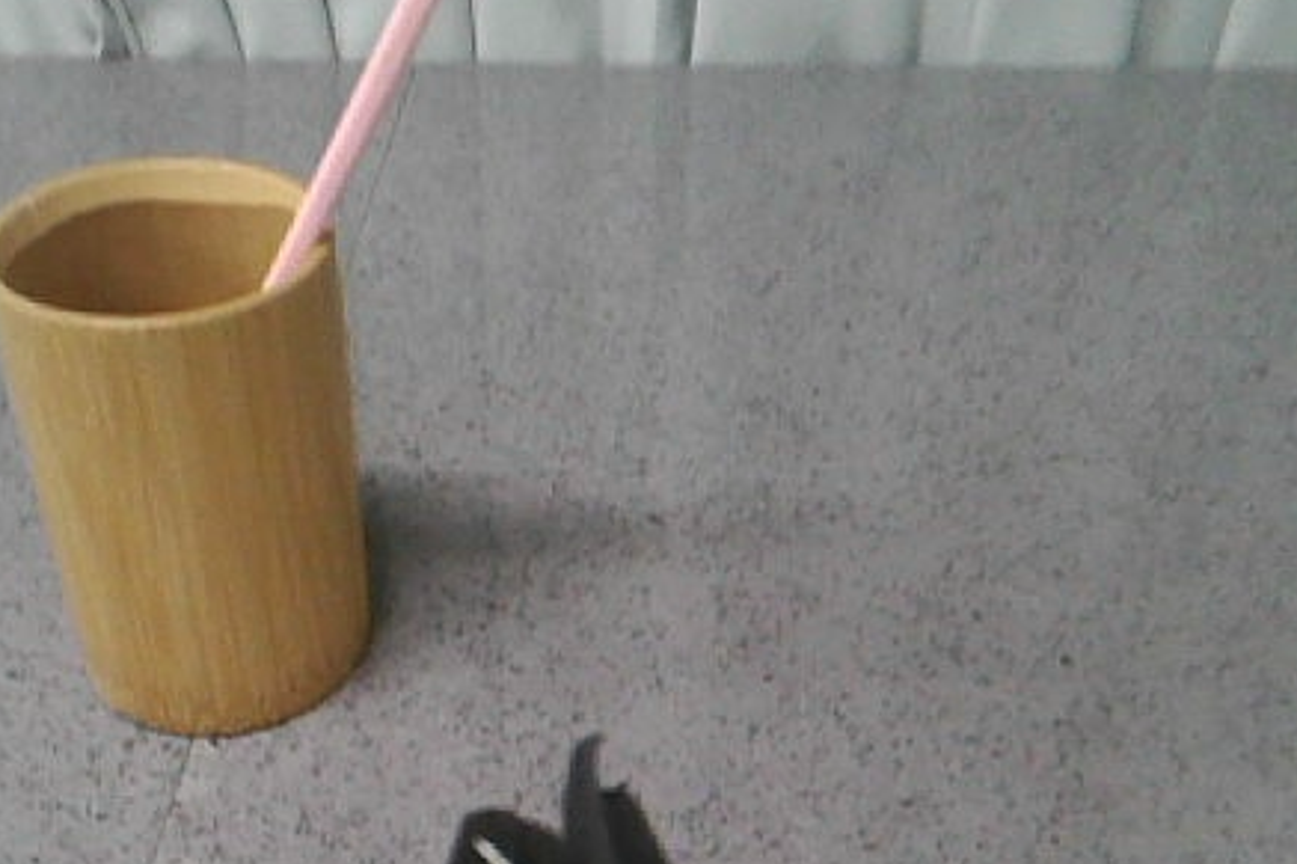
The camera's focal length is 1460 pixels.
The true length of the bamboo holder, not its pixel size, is fifteen centimetres.
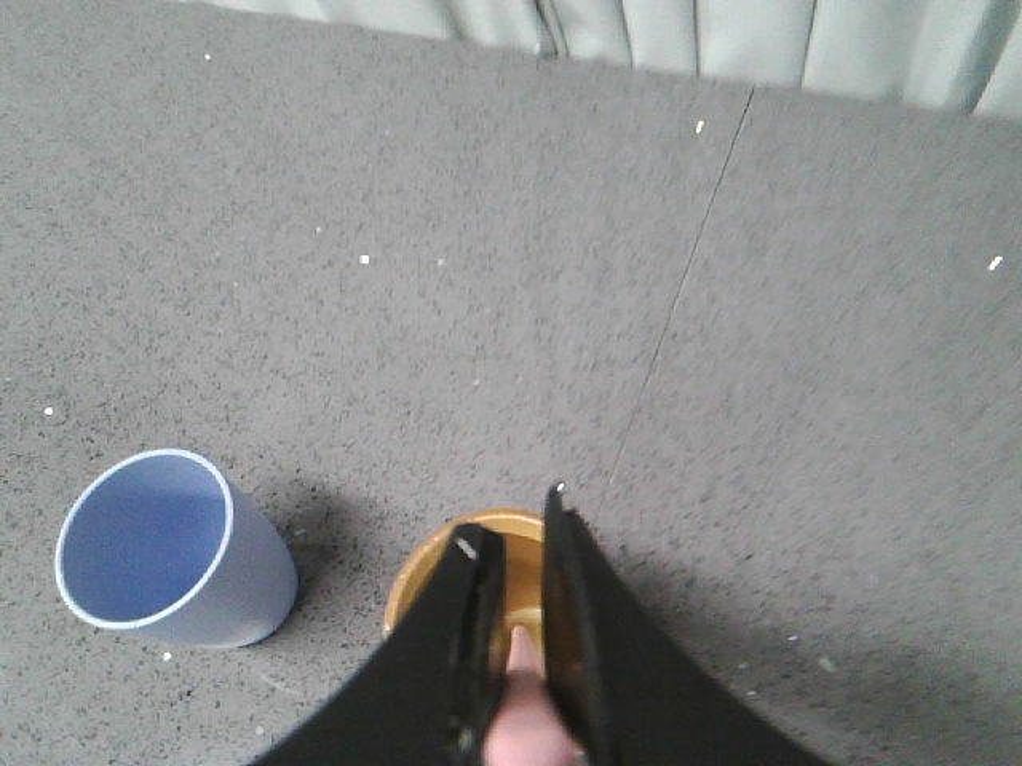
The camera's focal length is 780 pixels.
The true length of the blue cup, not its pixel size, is eleven centimetres.
